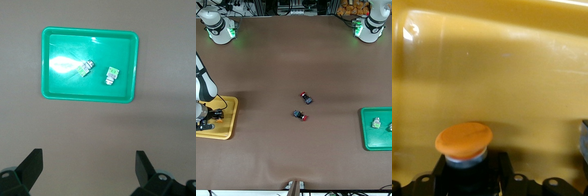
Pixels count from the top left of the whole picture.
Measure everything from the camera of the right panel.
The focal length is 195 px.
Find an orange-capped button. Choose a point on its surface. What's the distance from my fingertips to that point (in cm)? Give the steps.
Where the fingertips would meet: pixel (475, 162), depth ≈ 16.4 cm
Orange-capped button: pixel (463, 140), depth ≈ 12.7 cm
Forward = object depth - fingertip depth = 12.7 - 16.4 = -3.7 cm
Right of the fingertips ≈ -0.5 cm
Down from the fingertips ≈ -2.7 cm
Total distance = √(forward² + right² + down²) = √((-3.7)² + (-0.5)² + (-2.7)²) = 4.6 cm
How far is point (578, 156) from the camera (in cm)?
14.5
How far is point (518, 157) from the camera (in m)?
0.151
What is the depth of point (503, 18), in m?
0.127
